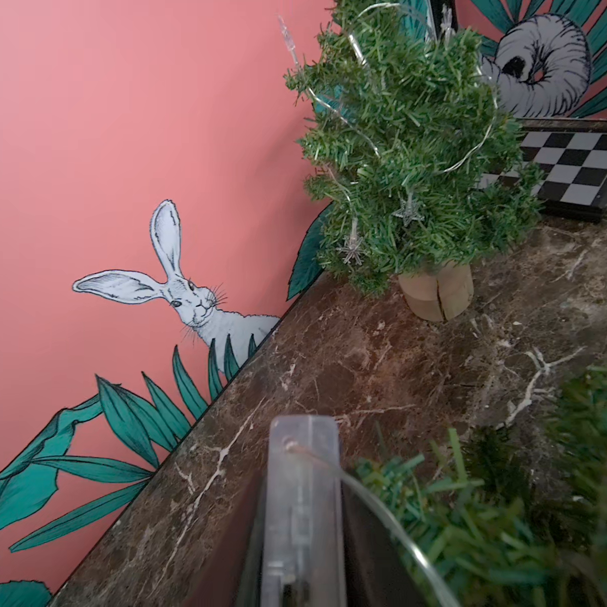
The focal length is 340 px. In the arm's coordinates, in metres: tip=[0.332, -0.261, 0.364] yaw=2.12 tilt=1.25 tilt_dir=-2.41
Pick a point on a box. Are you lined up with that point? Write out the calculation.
Box: at (301, 504)
Where the gripper would land if lowered vertically: (302, 487)
Error right in the picture ≈ 0.008 m
Error up in the picture ≈ -0.008 m
Picture right, in the arm's axes = (cos(yaw), sin(yaw)) = (cos(2.12), sin(2.12)) = (-0.522, 0.853)
Picture up, in the arm's axes = (-sin(yaw), cos(yaw)) = (-0.853, -0.522)
Move = error right × picture right + error up × picture up = 0.008 × (-0.522, 0.853) + (-0.008) × (-0.853, -0.522) = (0.003, 0.011) m
New position = tip + move = (0.332, -0.261) + (0.003, 0.011) = (0.335, -0.250) m
Distance to move = √(0.003² + 0.011²) = 0.011 m
Lined up (within 0.02 m)? 0.011 < 0.02, so yes
